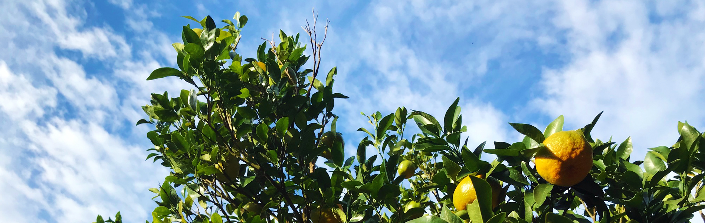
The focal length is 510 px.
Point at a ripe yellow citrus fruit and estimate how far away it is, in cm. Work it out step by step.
Location: (564, 158)
Opposite edges: (543, 177), (586, 139)
Span in pixels = √((586 − 543)² + (177 − 139)²) = 57 px
Actual span ≈ 8.2 cm
Depth = focal length × actual span ÷ span in pixels = 510 × 8.2 ÷ 57 = 73.4 cm
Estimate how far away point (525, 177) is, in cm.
79.0
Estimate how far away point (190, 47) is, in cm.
96.1
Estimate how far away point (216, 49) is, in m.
1.02
